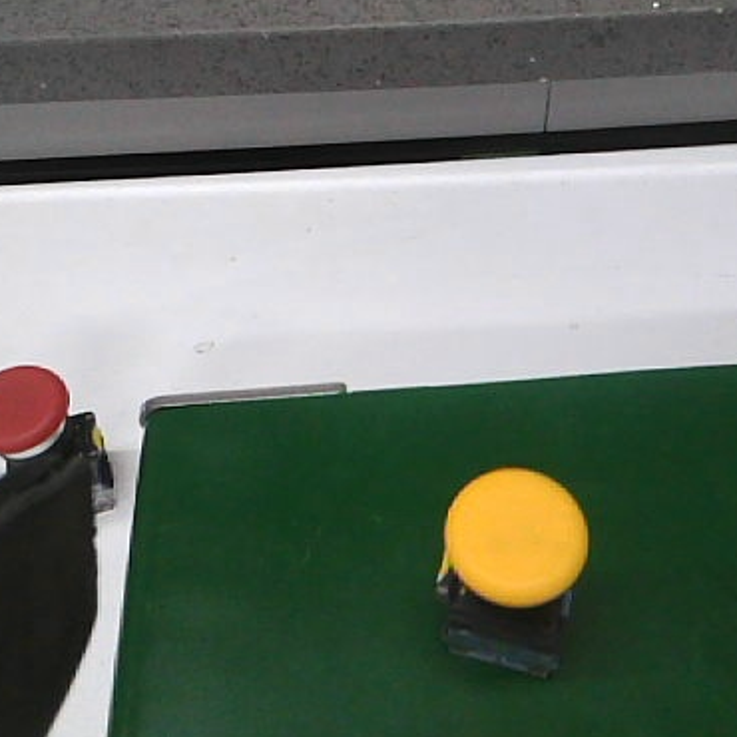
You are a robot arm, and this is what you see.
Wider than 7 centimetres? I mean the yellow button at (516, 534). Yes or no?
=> no
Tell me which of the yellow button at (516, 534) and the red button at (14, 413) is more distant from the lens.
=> the red button
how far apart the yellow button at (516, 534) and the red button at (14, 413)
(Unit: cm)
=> around 20.1 centimetres
